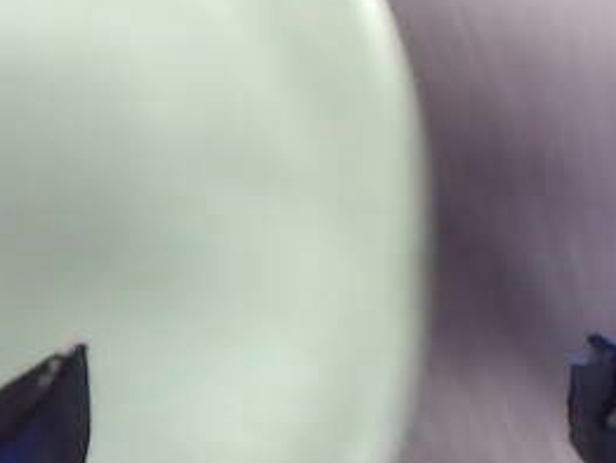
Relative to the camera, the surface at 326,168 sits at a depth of 19.8 cm.
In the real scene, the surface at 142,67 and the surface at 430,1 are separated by 5.6 cm, point to point.
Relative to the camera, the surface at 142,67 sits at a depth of 20.3 cm.
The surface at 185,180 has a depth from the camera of 20.3 cm.
